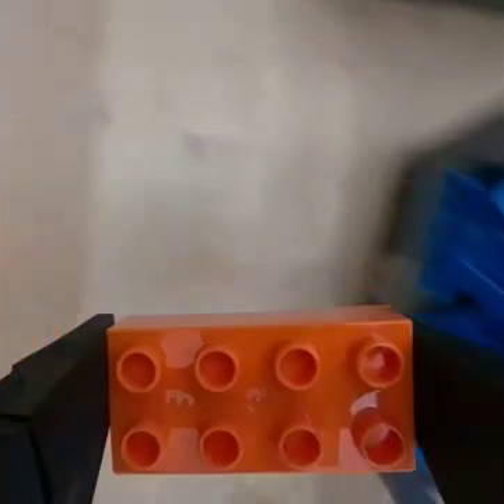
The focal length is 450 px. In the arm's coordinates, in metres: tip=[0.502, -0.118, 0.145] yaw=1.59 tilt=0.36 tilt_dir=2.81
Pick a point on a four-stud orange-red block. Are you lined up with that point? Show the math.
Four-stud orange-red block: pixel (254, 392)
Going straight down, the gripper lands at: (260, 330)
Error right in the picture ≈ -0.005 m
Error up in the picture ≈ -0.009 m
Picture right, in the arm's axes = (cos(yaw), sin(yaw)) = (cos(1.59), sin(1.59)) = (-0.019, 1.000)
Picture up, in the arm's axes = (-sin(yaw), cos(yaw)) = (-1.000, -0.019)
Move = error right × picture right + error up × picture up = -0.005 × (-0.019, 1.000) + (-0.009) × (-1.000, -0.019) = (0.009, -0.005) m
Goal = tip + move = (0.502, -0.118) + (0.009, -0.005) = (0.511, -0.123) m
Length of the move = √(0.009² + (-0.005)²) = 0.010 m
Lined up (within 0.02 m)? 0.010 < 0.02, so yes
